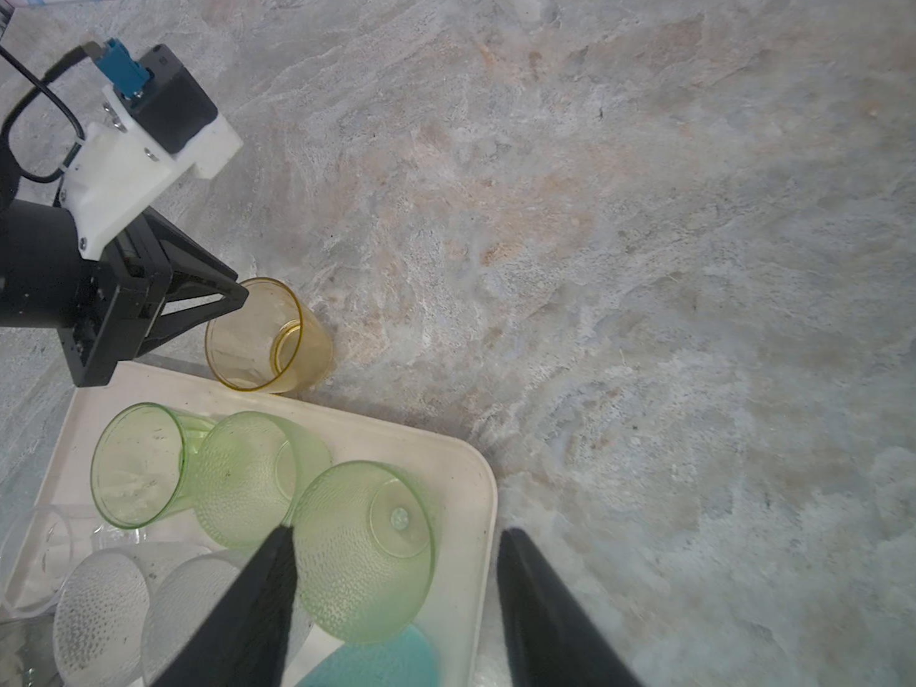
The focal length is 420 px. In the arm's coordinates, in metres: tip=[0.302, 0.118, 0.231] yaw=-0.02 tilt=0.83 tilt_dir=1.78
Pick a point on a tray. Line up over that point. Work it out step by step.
Tray: at (447, 464)
Where the gripper would land: (467, 491)
Gap right in the picture ≈ -0.013 m
Gap up in the picture ≈ 0.017 m
Picture right, in the arm's axes = (cos(yaw), sin(yaw)) = (cos(-0.02), sin(-0.02)) = (1.000, -0.020)
Picture up, in the arm's axes = (-sin(yaw), cos(yaw)) = (0.020, 1.000)
Move = gap right × picture right + gap up × picture up = -0.013 × (1.000, -0.020) + 0.017 × (0.020, 1.000) = (-0.013, 0.017) m
New position = tip + move = (0.302, 0.118) + (-0.013, 0.017) = (0.289, 0.135) m
Length of the move = √((-0.013)² + 0.017²) = 0.021 m
Lined up already (within 0.02 m)? 0.021 ≥ 0.02, so no
